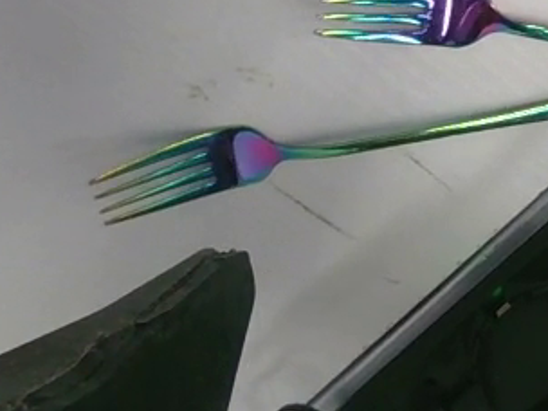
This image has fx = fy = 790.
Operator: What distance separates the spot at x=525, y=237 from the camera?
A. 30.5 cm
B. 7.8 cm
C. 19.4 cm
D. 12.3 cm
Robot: A
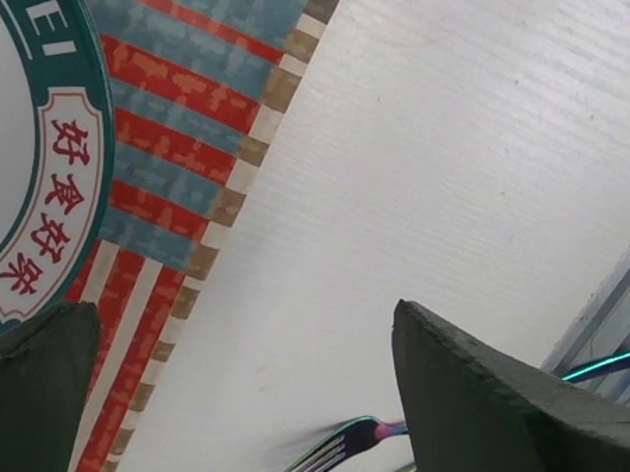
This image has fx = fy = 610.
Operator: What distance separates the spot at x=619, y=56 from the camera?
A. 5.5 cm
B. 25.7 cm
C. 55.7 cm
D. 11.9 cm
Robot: B
